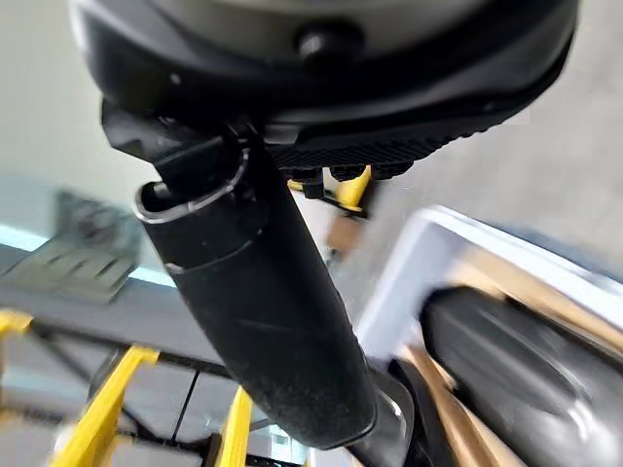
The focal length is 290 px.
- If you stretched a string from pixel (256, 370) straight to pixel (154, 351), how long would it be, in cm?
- 115.4 centimeters
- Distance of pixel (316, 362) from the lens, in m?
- 0.072 meters
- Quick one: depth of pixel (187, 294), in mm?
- 64 millimeters
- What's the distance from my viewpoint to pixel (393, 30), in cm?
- 4.3 centimeters
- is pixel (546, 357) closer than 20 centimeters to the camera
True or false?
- false
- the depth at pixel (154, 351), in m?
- 1.030 meters
